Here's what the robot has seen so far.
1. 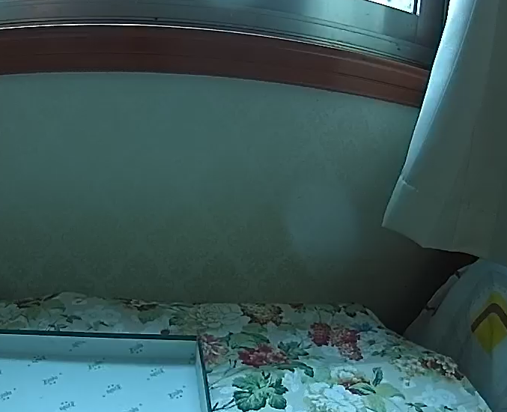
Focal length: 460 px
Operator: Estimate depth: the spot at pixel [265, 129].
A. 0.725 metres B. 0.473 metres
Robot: A. 0.725 metres
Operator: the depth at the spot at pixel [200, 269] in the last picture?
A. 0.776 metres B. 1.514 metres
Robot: A. 0.776 metres
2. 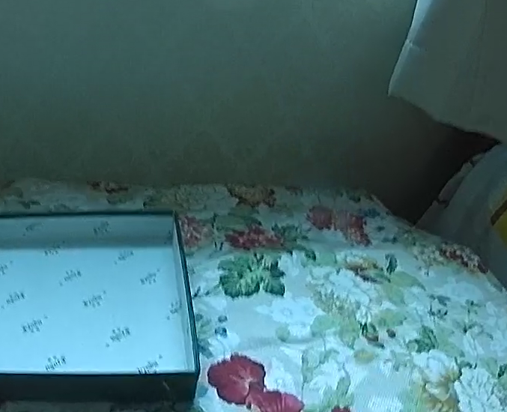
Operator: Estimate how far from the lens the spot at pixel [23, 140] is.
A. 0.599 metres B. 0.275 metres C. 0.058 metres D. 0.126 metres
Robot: A. 0.599 metres
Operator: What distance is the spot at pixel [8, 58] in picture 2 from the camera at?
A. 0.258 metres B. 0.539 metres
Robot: B. 0.539 metres
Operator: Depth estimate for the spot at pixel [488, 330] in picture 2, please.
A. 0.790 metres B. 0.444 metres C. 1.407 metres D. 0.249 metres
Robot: B. 0.444 metres
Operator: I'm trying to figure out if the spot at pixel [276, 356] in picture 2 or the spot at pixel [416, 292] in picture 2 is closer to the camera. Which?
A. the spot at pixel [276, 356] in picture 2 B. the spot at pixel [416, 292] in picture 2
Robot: A. the spot at pixel [276, 356] in picture 2
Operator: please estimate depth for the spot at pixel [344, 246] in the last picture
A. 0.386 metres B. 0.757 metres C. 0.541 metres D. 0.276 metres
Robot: C. 0.541 metres
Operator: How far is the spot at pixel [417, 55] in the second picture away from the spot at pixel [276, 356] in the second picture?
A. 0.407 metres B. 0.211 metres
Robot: A. 0.407 metres
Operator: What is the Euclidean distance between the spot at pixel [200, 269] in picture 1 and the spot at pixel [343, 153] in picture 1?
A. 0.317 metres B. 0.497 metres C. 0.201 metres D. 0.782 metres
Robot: A. 0.317 metres
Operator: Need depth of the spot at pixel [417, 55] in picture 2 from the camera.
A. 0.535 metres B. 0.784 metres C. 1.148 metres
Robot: A. 0.535 metres
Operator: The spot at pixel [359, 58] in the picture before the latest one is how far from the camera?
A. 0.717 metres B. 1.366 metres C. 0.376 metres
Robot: A. 0.717 metres
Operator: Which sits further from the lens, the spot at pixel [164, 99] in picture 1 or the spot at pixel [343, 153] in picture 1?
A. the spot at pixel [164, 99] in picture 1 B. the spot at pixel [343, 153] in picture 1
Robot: B. the spot at pixel [343, 153] in picture 1
